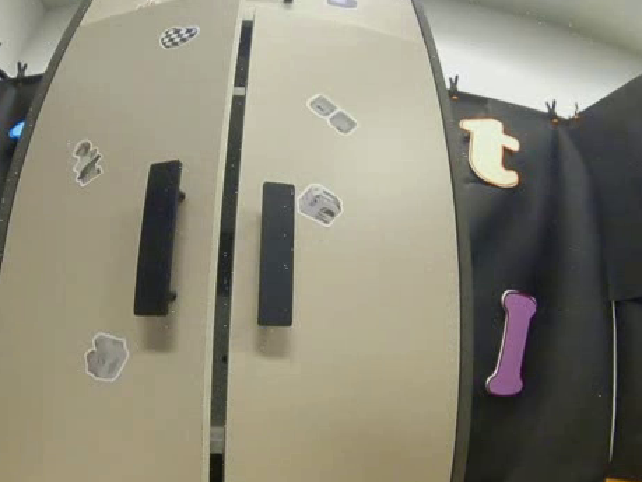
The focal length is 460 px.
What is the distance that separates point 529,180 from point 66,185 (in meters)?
1.185

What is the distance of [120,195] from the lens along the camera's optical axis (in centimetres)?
43.2

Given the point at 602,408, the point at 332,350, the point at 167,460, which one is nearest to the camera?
the point at 167,460

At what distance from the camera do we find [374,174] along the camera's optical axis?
19.44 inches

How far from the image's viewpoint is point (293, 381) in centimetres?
39.4

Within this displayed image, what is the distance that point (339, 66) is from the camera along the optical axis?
0.540 m

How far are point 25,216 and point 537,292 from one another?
3.811ft

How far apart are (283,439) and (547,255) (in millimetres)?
1040

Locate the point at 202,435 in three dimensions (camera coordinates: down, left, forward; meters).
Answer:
(0.186, 0.101, 0.345)

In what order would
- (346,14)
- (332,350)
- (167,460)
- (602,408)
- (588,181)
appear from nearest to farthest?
(167,460)
(332,350)
(346,14)
(602,408)
(588,181)

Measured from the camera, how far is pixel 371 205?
0.479 m

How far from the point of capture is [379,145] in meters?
0.511

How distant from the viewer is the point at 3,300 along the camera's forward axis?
405 millimetres

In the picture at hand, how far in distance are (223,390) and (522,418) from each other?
0.925 meters

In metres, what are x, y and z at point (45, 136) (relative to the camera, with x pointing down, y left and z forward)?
(-0.164, 0.328, 0.471)

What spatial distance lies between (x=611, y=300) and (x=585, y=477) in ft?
1.773

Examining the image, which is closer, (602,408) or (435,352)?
(435,352)

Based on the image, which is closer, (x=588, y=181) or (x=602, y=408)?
(x=602, y=408)

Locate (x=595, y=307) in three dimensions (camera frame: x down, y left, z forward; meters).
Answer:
(0.161, -0.748, 1.053)

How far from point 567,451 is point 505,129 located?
3.424 feet

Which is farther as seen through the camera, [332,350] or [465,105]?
[465,105]

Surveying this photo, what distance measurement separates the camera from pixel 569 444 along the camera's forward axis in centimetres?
93.0

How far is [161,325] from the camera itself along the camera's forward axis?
0.382 m
